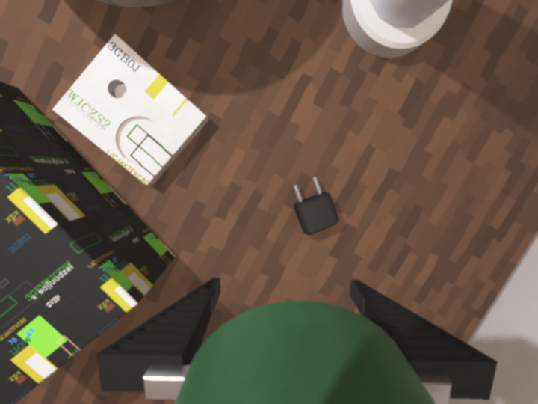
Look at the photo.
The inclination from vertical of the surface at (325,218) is 90°.
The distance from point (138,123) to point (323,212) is 6.8 in.
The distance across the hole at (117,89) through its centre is 0.6 in.
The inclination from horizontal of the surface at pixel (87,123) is 0°.
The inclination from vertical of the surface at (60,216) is 0°.
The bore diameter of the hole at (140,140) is 1.5 in.
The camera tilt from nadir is 9°.
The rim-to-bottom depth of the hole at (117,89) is 0.4 in.
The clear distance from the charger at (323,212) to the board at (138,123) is 3.7 in.
